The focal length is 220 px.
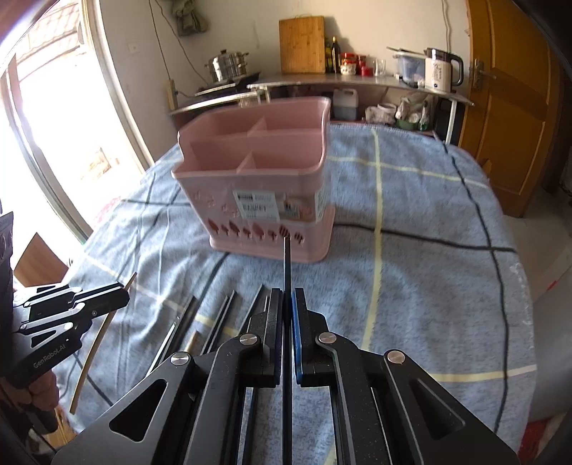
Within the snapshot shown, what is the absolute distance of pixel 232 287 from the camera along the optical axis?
0.730 feet

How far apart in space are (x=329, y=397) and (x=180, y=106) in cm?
171.9

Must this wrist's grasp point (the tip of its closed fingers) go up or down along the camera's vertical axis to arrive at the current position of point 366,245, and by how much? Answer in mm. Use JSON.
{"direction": "up", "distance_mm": 31}

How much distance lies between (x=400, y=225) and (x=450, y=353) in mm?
157

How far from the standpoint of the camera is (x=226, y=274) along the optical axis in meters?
0.23

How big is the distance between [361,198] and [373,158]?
0.385ft

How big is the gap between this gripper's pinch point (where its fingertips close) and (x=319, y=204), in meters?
0.09

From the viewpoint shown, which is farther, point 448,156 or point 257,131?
point 448,156

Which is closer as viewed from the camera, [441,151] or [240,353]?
[240,353]

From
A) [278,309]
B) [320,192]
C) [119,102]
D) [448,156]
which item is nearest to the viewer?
[278,309]

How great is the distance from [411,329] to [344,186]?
0.21 m

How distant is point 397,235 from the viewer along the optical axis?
23.0 centimetres

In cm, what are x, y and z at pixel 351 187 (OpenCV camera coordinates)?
(9.4, -7.5, 29.6)

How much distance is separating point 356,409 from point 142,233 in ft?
1.22

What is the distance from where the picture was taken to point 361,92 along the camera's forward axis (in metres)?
1.16

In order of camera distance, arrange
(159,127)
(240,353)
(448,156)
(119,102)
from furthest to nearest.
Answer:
(159,127), (119,102), (448,156), (240,353)

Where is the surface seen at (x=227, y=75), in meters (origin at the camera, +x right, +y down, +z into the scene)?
(-0.363, -1.037, 1.067)

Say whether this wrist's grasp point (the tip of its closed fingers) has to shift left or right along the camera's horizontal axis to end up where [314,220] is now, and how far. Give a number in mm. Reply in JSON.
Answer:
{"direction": "right", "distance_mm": 25}

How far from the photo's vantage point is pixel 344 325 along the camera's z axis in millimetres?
177

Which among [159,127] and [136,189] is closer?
[136,189]

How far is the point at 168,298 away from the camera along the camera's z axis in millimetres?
221

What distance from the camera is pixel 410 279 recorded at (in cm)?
18.9

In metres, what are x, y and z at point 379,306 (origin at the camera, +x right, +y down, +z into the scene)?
(0.086, 0.060, 0.181)

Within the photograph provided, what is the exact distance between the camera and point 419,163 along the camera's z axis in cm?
31.9

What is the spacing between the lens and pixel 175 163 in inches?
18.30

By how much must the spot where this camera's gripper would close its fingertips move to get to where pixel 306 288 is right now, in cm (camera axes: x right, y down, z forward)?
(2.0, 1.0, 8.0)
